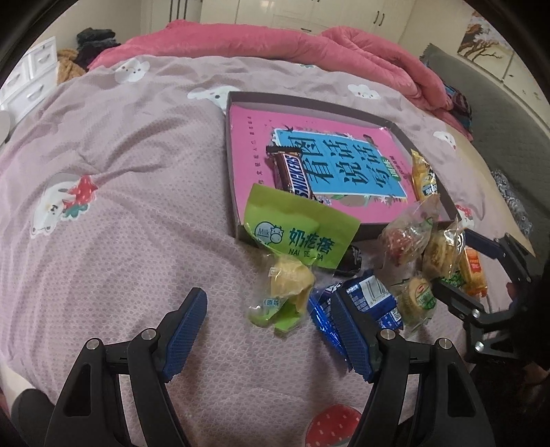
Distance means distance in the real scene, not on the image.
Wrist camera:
The distance from the spot at pixel <417, 346> to the spot at pixel <377, 126> is 37.3 centimetres.
The spot at pixel <98, 243> has a depth from the camera of 12.9 centimetres.
The distance between the lens and the spot at pixel <302, 225> is 14.0 centimetres.
